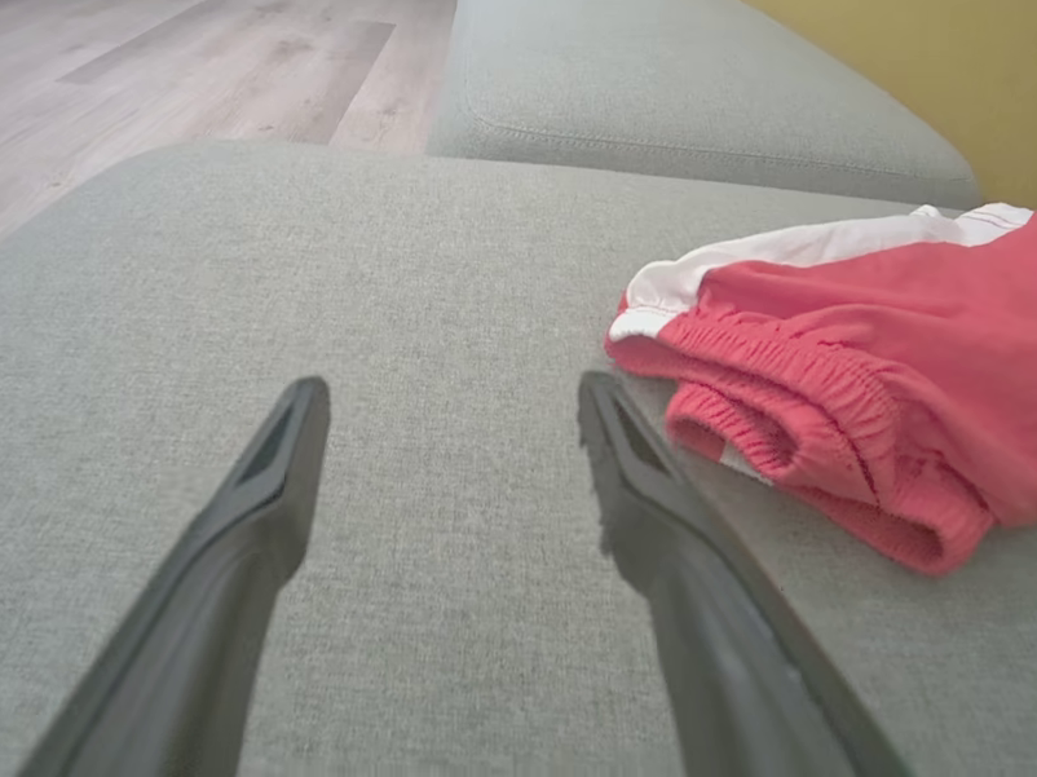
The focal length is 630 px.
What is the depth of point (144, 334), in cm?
26.2
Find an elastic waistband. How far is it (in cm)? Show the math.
Location: (786, 401)
Edges: (791, 493), (867, 356)
Size in the image = √((867 − 791)² + (493 − 356)²) = 157 px
Real size ≈ 4.7 cm
Distance from the camera = focal length × real size ÷ size in the image = 630 × 4.7 ÷ 157 = 18.9 cm
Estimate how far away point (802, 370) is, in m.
0.194
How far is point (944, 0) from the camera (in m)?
0.759
